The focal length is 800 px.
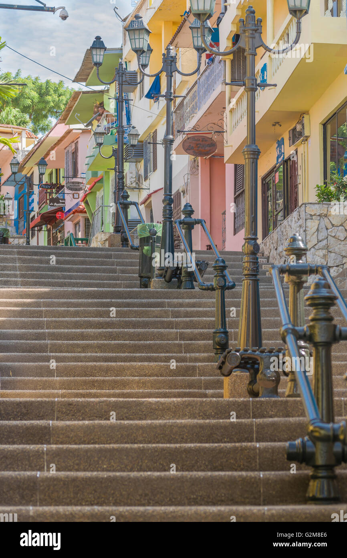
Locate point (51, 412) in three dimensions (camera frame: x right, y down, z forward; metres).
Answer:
(-0.98, 1.06, 6.36)

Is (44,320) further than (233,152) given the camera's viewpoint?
No

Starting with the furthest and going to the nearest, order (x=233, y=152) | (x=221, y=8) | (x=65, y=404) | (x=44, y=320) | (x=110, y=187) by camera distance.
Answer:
(x=110, y=187), (x=221, y=8), (x=233, y=152), (x=44, y=320), (x=65, y=404)

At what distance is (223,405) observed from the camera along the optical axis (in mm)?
6285

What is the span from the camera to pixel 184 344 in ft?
31.0

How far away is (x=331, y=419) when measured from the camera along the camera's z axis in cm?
477

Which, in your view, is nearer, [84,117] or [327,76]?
[327,76]

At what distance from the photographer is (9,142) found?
12.2 metres

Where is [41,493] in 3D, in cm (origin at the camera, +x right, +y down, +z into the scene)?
(-83, 134, 498)

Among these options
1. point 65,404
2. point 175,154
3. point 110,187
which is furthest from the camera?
point 110,187

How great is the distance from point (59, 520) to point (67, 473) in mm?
509

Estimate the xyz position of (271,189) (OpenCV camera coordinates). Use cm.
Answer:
(247, -227, 2012)

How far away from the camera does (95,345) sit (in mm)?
9297

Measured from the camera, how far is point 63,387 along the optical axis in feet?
26.7

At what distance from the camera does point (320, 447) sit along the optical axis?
4.55m

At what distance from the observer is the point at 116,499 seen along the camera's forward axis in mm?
4918

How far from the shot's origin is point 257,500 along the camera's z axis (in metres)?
4.89

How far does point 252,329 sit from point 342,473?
2.96 meters

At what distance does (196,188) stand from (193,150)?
423 cm

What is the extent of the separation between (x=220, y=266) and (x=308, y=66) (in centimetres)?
690

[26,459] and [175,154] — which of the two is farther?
[175,154]

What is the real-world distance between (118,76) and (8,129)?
30.4 m

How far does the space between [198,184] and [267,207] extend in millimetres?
6461
